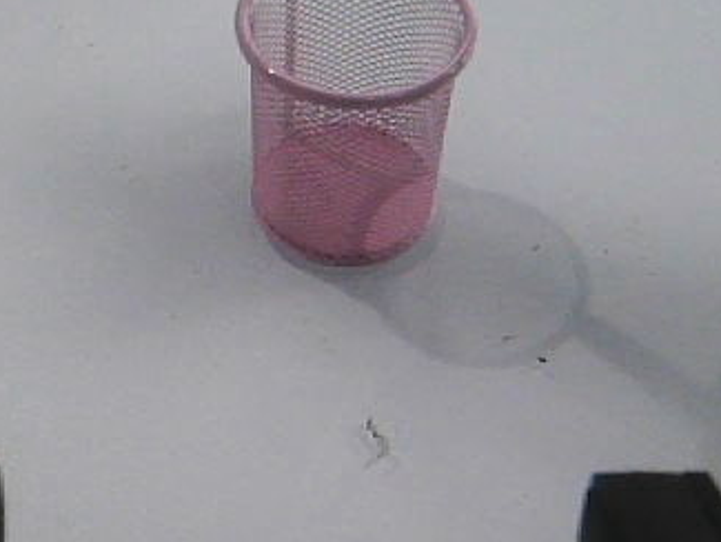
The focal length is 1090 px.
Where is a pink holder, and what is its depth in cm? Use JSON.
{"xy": [353, 32], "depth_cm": 44.9}
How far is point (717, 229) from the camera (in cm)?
47.3
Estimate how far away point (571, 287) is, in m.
0.45
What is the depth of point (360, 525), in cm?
38.8
